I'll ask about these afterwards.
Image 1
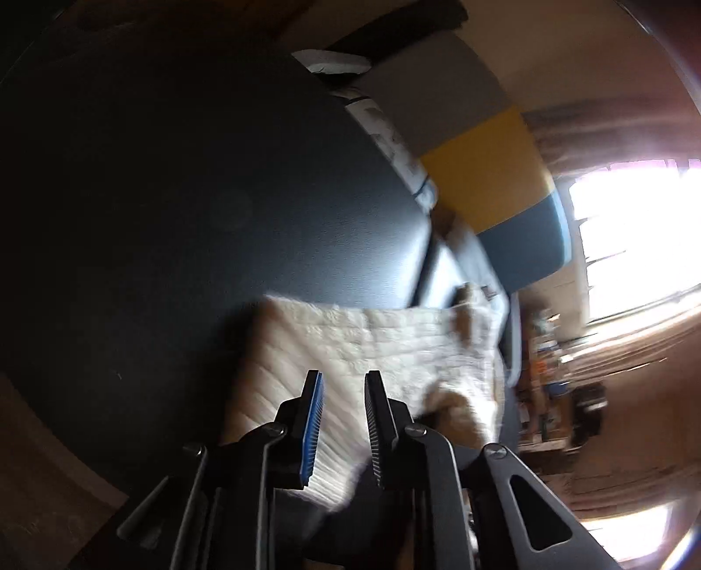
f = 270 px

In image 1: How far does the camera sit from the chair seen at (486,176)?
32.9 in
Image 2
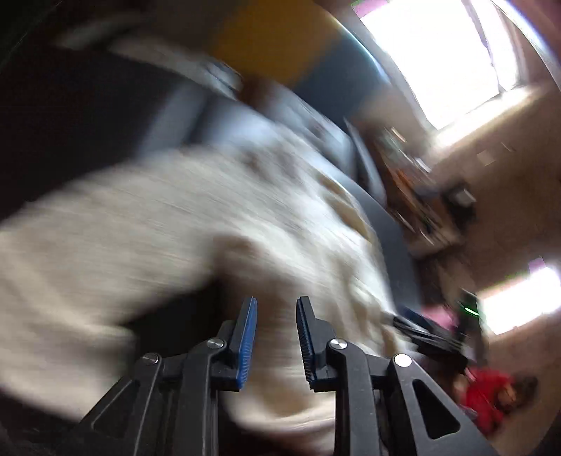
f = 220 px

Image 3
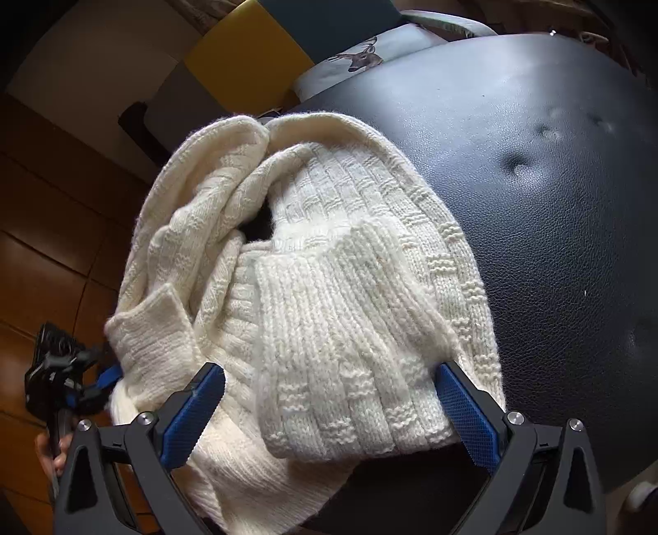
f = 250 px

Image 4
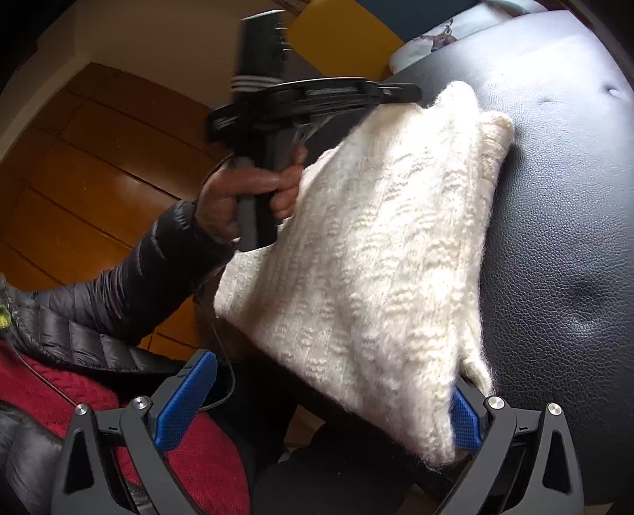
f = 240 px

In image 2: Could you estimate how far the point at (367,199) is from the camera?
29.6 in
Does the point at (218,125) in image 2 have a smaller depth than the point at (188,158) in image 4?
yes
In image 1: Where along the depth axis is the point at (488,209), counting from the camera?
36.2 in
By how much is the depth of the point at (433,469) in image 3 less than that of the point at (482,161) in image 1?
27.4 in
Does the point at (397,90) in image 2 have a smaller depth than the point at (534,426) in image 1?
yes
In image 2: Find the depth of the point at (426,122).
51.0 in
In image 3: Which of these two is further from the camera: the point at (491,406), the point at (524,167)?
the point at (524,167)
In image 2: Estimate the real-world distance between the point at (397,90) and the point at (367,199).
42.7 in
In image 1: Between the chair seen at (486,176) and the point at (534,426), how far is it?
74.0 in
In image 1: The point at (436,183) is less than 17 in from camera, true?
no
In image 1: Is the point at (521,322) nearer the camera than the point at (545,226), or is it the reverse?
the point at (545,226)
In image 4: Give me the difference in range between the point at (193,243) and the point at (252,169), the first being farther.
1.8 in
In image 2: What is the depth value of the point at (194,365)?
2.5 in
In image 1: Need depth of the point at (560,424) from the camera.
66.5 in
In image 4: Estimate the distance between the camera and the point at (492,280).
4.2 in
